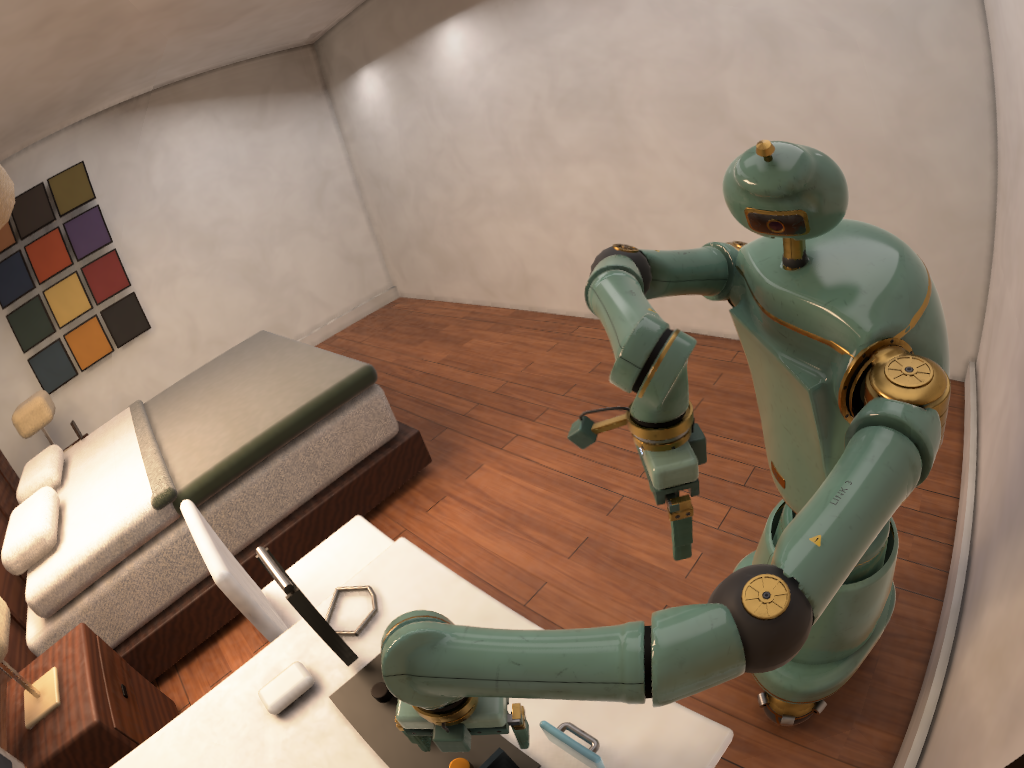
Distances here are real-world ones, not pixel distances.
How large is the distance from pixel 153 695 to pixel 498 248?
3.398m

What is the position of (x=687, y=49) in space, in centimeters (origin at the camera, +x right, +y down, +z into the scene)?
(83.4, -159.0, 196.0)

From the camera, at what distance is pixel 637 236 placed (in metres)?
2.790

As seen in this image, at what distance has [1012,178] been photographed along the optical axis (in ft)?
3.368

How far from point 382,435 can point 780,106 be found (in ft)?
7.654

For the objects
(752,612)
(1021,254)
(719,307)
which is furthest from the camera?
(719,307)

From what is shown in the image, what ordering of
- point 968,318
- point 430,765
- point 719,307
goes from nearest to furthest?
point 430,765
point 968,318
point 719,307

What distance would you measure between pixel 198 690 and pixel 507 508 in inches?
58.94

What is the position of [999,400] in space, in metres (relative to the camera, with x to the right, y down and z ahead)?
(1.610, 0.054, 1.134)

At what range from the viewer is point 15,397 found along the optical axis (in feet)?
8.452

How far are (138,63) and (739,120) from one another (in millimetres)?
3628

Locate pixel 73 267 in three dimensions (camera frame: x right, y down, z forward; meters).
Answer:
(-3.334, -0.886, 2.790)

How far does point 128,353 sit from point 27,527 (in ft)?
7.981

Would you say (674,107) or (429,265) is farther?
(429,265)

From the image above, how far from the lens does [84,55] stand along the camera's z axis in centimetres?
166.7

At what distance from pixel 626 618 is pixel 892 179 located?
207.4 cm

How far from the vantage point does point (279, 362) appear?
243.3 centimetres

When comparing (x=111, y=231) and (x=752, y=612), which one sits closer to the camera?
(x=752, y=612)

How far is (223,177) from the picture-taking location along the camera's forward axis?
3.531 m

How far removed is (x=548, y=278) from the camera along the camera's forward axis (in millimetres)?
3470

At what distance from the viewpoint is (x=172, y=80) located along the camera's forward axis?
2.921 m

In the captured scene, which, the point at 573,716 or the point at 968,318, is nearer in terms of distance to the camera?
the point at 573,716

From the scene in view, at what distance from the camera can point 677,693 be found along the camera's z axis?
31.9 centimetres
